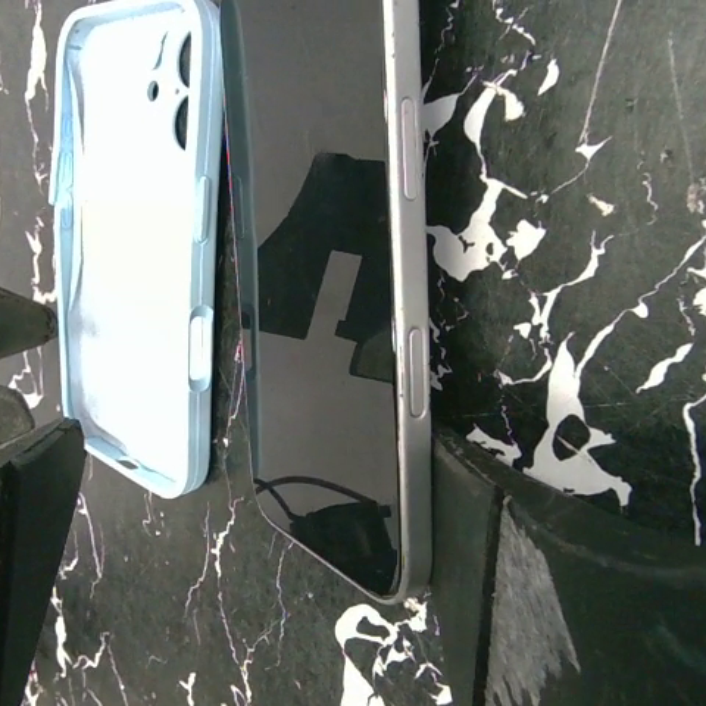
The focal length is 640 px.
Operator check: the light blue phone case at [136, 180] left or right of TCP?
=> Left
So how far away from us is the light blue phone case in this picture in inches?
=> 8.1 in
